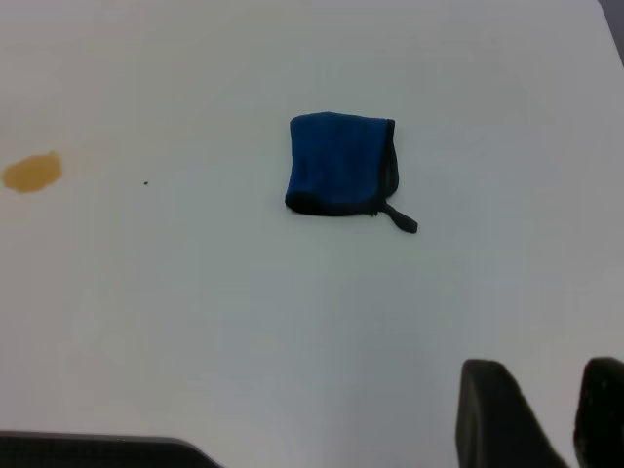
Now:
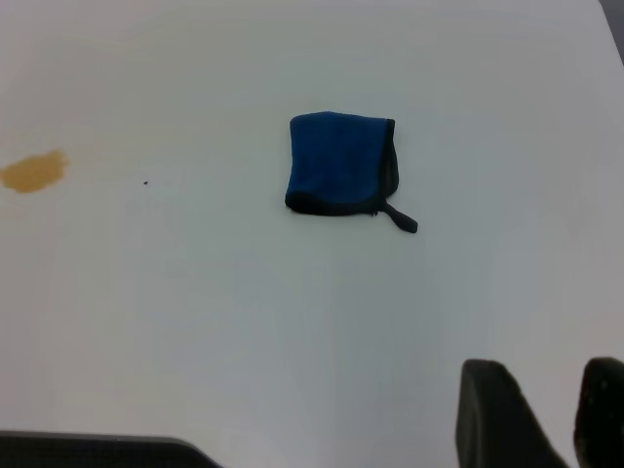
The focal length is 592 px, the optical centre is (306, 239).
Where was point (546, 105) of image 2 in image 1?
[546, 106]
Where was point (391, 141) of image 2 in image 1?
[391, 142]
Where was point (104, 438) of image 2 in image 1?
[104, 438]
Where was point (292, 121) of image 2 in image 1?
[292, 121]
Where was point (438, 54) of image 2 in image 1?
[438, 54]
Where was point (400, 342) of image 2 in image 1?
[400, 342]
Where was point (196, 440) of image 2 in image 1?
[196, 440]
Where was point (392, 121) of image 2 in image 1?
[392, 121]
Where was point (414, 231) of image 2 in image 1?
[414, 231]
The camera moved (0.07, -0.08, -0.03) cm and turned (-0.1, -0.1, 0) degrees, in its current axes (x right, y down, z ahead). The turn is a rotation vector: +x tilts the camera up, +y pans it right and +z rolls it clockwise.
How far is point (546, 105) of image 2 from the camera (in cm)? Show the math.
In image 1: (546, 106)
Lens distortion: small
Without the rotation = (546, 106) rotated by (0.1, 0.1, 0) degrees = (547, 105)
Parallax in x = 547 - 546 = 1 px, too small to triangulate
Depth by eye ≈ 64.4 cm
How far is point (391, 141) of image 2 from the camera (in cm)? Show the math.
In image 1: (391, 142)
Lens distortion: small
Without the rotation = (391, 142) rotated by (0.1, 0.1, 0) degrees = (392, 141)
Parallax in x = 392 - 391 = 1 px, too small to triangulate
Depth by eye ≈ 60.3 cm
